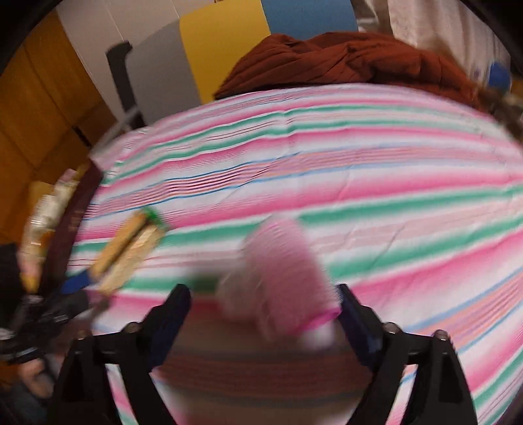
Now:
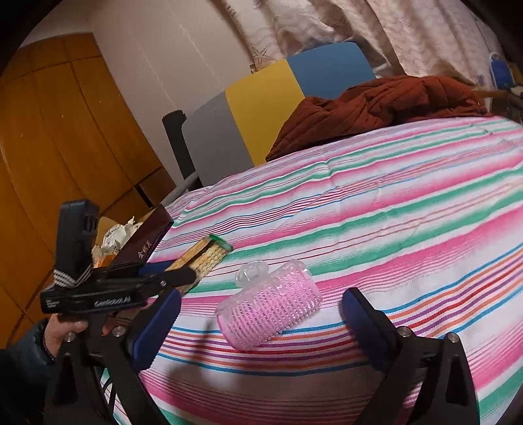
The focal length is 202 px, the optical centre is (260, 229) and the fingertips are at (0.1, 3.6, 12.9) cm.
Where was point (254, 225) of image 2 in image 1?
[191, 194]
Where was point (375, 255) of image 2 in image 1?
[337, 271]
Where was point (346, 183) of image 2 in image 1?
[308, 150]
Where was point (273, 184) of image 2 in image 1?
[217, 134]
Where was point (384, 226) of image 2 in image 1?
[353, 229]
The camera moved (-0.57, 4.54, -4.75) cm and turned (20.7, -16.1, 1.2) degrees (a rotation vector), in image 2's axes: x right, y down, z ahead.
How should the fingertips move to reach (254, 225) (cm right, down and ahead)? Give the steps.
Same point in image 1: (191, 194)
Lens distortion: small
Corrected for the turn = (191, 194) rotated by (-20.7, 16.1, -1.2) degrees = (251, 269)
Shift in y = 269 − 225 = 44 px
Pixels from centre = 269 − 229 = 40 px
Depth = (focal length × move down − pixels from centre × move ahead) / shift = (202 × 4.54 − 40 × (-4.75)) / 44 = (917.08 − (-190)) / 44 = 1107.08 / 44 = 25.2 cm
Right of the camera = (x − centre x) × depth / focal length = (254 − 260) × 25.2 / 202 = -0.7 cm
Down from the camera = (y − centre y) × depth / focal length = (225 − 229) × 25.2 / 202 = -0.5 cm
From the fingertips = (right, down, depth) − fingertips = (-0.7, -0.5, 25.2) − (0.1, 3.6, 12.9) = (-0.8, -4.1, 12.3) cm
Would closing now pinch that exact spot? no
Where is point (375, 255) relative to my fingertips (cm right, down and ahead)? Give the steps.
Same point in image 1: (337, 271)
Lens distortion: significant, but it mostly cancels in the depth
Corrected for the turn = (337, 271) rotated by (-20.7, 16.1, -1.2) degrees = (438, 373)
Shift in y = 373 − 255 = 118 px
Pixels from centre = 373 − 229 = 144 px
Depth = (focal length × move down − pixels from centre × move ahead) / shift = (202 × 4.54 − 144 × (-4.75)) / 118 = (917.08 − (-684)) / 118 = 1601.08 / 118 = 13.6 cm
Right of the camera ≈ 8.8 cm
Down from the camera ≈ 2.0 cm
From the fingertips = (right, down, depth) − fingertips = (8.8, 2.0, 13.6) − (0.1, 3.6, 12.9) = (8.7, -1.6, 0.7) cm
Would closing now pinch that exact spot? no
